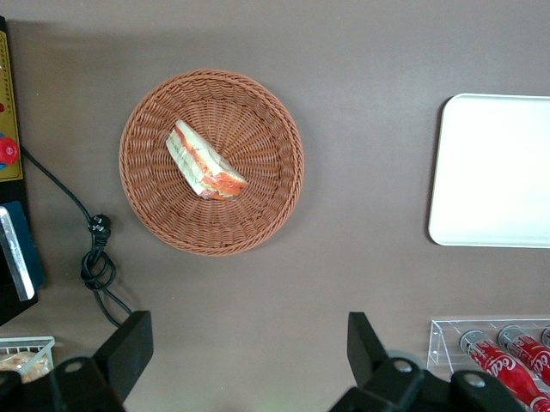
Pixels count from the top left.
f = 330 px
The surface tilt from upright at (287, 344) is 90 deg.
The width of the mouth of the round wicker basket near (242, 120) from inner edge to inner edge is 0.274 meters.
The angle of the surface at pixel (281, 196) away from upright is 34 deg.
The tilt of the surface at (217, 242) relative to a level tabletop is 52 deg.
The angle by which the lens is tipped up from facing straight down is 10 deg.
